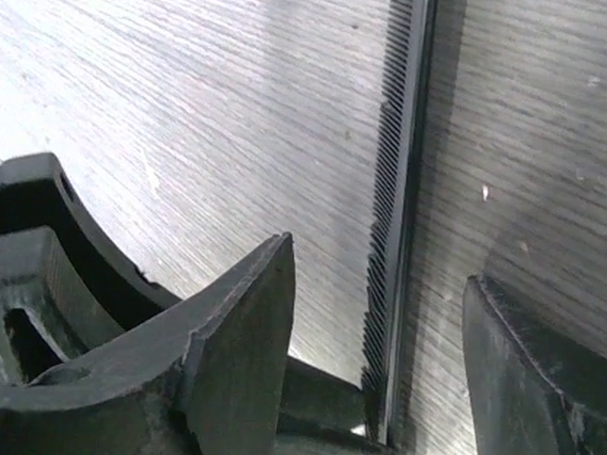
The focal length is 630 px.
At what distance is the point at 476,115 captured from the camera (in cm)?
13.5

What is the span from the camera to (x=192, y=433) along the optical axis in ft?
0.262

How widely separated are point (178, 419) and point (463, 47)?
98 millimetres

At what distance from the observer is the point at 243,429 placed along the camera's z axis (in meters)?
0.107

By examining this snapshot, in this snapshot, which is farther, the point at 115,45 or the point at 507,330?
the point at 115,45

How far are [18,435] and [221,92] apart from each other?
0.625 feet

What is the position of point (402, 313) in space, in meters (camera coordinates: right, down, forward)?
(0.028, 0.024, 0.173)

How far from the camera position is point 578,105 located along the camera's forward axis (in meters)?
0.114

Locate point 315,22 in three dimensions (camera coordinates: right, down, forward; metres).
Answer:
(0.004, -0.057, 0.175)

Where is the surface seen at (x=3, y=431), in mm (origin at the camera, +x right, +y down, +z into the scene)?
(-20, 14, 46)

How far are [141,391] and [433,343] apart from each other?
0.108 meters

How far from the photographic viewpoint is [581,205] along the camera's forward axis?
119 mm

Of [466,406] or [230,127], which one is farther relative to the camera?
[230,127]

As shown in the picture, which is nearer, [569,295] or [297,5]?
[569,295]

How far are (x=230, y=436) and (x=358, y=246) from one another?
0.307 ft

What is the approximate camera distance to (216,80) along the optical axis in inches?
9.01

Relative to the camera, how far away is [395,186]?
6.35 inches

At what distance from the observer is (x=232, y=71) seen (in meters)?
0.218

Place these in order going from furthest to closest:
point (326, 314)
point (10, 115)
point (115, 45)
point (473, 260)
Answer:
1. point (10, 115)
2. point (115, 45)
3. point (326, 314)
4. point (473, 260)

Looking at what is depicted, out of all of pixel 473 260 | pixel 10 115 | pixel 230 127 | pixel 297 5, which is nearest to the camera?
pixel 473 260

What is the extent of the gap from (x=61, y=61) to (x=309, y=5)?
0.240m

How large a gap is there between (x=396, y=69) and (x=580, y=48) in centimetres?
5.0

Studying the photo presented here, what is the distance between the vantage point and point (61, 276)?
119 mm
